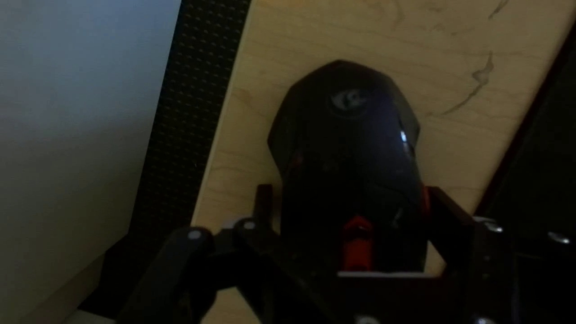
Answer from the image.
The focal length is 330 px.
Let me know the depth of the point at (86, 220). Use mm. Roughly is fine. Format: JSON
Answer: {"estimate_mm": 788}
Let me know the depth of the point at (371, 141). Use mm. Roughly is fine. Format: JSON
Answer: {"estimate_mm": 125}
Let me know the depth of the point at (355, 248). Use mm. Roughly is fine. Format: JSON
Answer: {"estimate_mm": 130}
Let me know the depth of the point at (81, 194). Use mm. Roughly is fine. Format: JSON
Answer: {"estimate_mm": 727}
